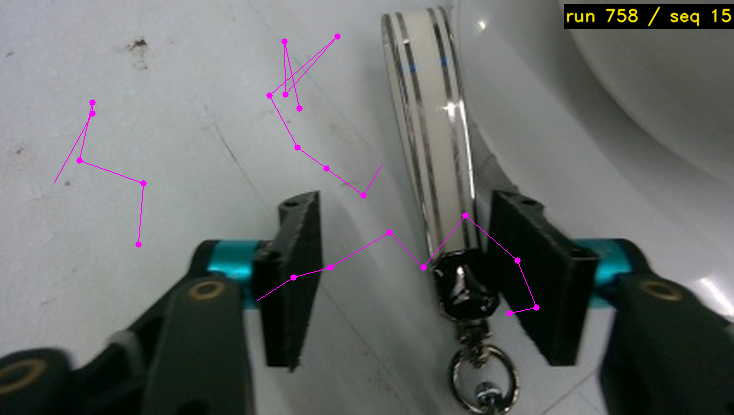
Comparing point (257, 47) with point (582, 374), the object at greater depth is point (257, 47).
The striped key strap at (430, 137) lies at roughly 99mm from the camera.
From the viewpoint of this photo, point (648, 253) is 95mm away.
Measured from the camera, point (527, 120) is 105mm away.
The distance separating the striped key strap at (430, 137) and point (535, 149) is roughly 30mm.
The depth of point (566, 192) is 99mm.
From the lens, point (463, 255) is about 99mm away.
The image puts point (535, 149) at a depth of 102mm.
